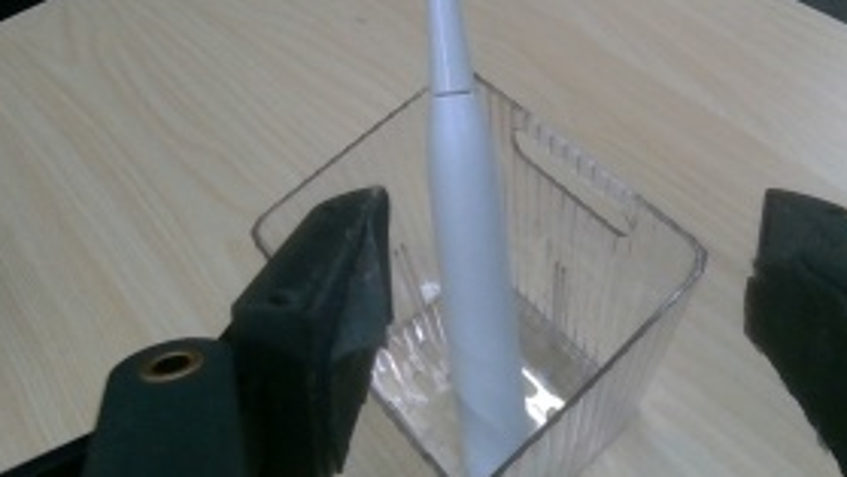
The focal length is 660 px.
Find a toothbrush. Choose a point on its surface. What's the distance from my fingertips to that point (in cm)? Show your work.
Where the fingertips would meet: at (564, 226), depth ≈ 11.2 cm
Toothbrush: at (478, 317), depth ≈ 21.9 cm
Ahead = object depth - fingertip depth = 21.9 - 11.2 = 10.7 cm
Right of the fingertips ≈ -2.0 cm
Down from the fingertips ≈ 3.6 cm
Distance = sqrt(ahead^2 + right^2 + down^2) = sqrt(10.7^2 + (-2.0)^2 + 3.6^2) = 11.5 cm
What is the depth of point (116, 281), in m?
0.323
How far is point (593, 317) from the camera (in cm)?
25.5
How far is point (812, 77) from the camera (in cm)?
38.5
